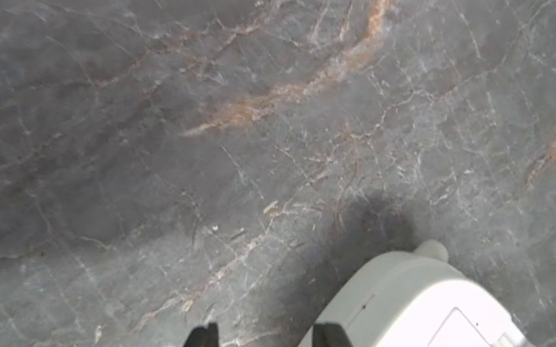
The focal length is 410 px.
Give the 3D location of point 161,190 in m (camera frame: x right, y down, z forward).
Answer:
(-0.046, 0.005, 0.160)

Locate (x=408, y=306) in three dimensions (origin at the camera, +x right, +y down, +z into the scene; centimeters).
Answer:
(4.4, 4.1, 14.9)

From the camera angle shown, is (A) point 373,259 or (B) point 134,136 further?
(A) point 373,259

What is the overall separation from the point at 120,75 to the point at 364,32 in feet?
0.348

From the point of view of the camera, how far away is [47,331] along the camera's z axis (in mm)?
152

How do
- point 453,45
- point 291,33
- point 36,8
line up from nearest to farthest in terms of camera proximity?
point 36,8 → point 291,33 → point 453,45

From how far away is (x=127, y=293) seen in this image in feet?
0.521

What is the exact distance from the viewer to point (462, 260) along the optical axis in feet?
0.652

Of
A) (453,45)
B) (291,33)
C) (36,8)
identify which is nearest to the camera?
(36,8)

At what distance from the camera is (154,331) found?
16.2cm

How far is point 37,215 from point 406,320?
134 millimetres

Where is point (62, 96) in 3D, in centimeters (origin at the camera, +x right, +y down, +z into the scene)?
(-8.1, -2.7, 14.9)

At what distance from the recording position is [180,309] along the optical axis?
0.164 meters

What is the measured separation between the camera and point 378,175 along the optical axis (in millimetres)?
186

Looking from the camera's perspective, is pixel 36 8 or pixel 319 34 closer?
pixel 36 8

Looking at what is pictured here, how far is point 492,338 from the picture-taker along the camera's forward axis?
0.515 feet

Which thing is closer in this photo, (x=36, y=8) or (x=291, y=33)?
(x=36, y=8)

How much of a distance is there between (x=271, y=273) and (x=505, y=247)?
0.114 m

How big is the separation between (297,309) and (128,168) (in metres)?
0.086

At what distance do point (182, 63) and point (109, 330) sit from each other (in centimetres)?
9.8

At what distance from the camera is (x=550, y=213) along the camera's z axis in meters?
0.212

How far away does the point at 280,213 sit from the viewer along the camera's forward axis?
0.571 ft
